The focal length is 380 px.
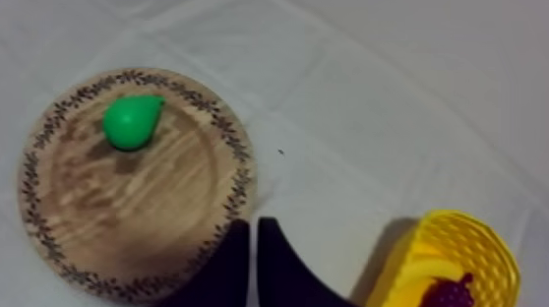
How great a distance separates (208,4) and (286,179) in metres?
0.312

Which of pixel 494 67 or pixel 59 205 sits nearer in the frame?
pixel 59 205

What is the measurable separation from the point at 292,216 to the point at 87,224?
252 millimetres

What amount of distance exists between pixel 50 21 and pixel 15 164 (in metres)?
0.250

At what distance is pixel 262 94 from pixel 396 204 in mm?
241

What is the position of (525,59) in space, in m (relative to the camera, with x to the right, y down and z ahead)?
(0.391, -0.143, 0.488)

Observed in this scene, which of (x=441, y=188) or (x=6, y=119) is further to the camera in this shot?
(x=441, y=188)

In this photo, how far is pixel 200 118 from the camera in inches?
19.30

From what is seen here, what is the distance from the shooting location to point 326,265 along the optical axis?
45.4 centimetres

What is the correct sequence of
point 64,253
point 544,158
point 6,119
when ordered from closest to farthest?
point 64,253
point 6,119
point 544,158

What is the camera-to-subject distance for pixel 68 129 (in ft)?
1.477

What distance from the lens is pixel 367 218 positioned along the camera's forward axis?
48.8 cm

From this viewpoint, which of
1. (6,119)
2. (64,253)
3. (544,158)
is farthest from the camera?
(544,158)

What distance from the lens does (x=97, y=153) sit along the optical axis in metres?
0.450

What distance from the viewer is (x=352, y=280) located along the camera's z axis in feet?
1.484

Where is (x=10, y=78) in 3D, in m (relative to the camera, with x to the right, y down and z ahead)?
(-0.396, -0.111, 0.466)

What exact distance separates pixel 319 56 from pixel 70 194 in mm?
409

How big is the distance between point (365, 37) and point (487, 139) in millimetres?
275

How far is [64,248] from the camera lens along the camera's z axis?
39.1cm

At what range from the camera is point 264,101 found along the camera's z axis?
0.527m

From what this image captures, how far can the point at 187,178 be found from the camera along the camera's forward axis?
0.460 m

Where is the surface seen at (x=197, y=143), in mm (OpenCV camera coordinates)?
(-98, -13, 479)

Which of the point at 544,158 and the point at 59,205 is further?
the point at 544,158
